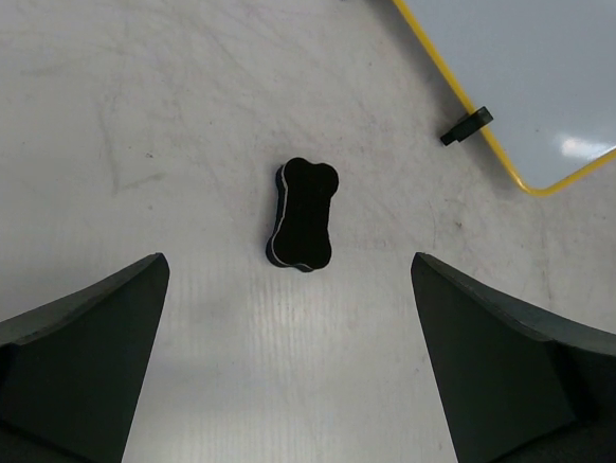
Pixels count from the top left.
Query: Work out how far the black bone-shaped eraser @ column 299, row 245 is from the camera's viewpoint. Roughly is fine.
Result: 10 in.
